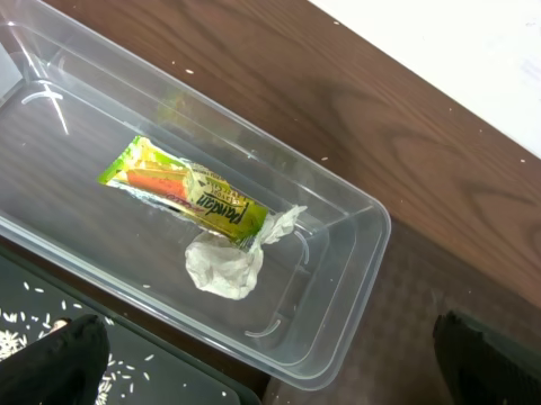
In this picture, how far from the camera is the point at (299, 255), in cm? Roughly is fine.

Estimated at 33 cm.

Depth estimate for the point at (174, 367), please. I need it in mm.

285 mm.

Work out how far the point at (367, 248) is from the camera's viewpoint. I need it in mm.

259 mm, roughly.

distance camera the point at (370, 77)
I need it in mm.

It's 426 mm away.

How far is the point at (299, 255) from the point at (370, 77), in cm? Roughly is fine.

I get 23 cm.

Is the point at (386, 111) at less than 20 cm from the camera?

no

